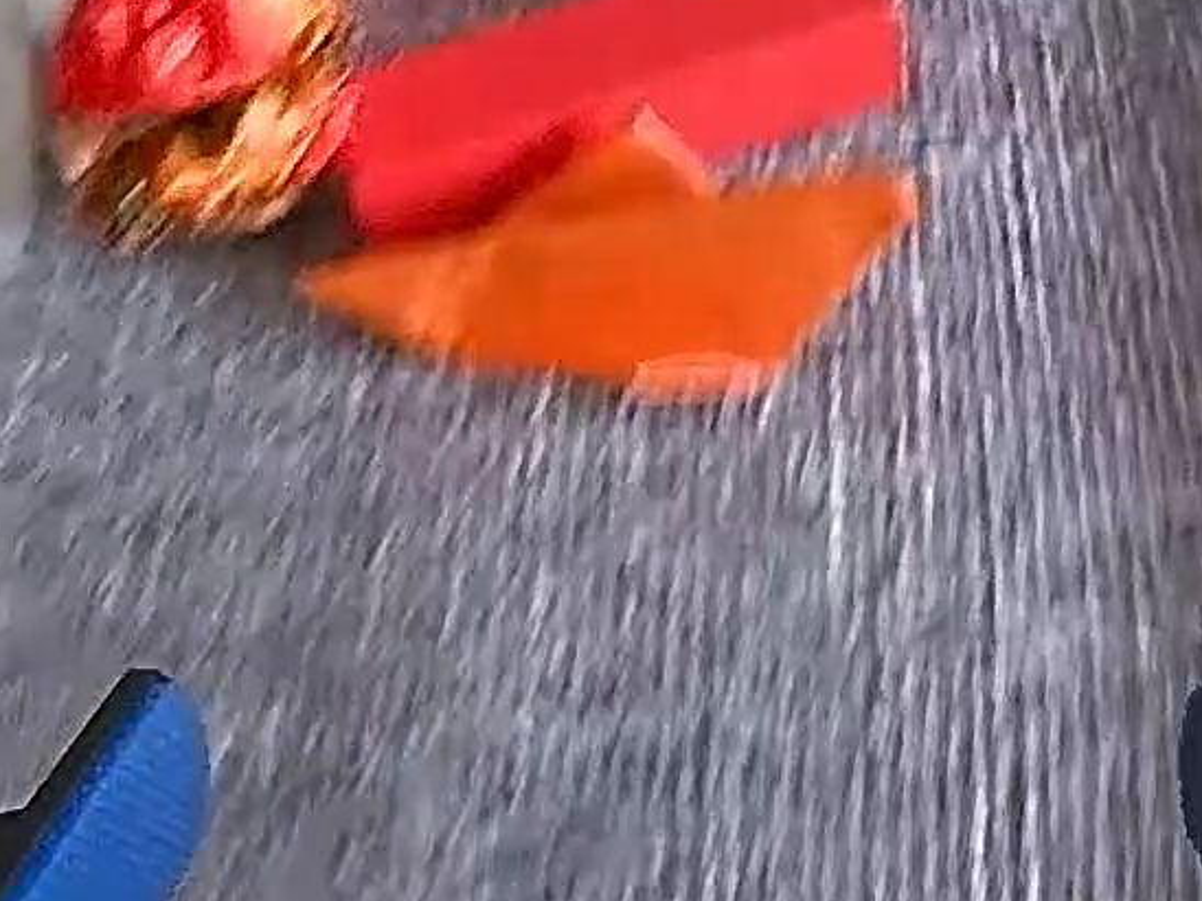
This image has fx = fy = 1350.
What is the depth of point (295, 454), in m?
0.172
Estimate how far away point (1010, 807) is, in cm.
13.5
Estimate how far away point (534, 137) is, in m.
0.174
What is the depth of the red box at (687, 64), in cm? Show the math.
Physical span ≈ 7.7 cm
Edge pixels: (341, 170), (895, 2)
Span in pixels = √((895 − 341)² + (170 − 2)²) = 579 px
Depth = focal length × physical span / span in pixels = 1350 × 7.7 / 579 = 18.0 cm
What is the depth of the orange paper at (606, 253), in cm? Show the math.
Physical span ≈ 3.1 cm
Edge pixels: (585, 375), (628, 131)
Span in pixels = √((628 − 585)² + (375 − 131)²) = 248 px
Depth = focal length × physical span / span in pixels = 1350 × 3.1 / 248 = 16.9 cm
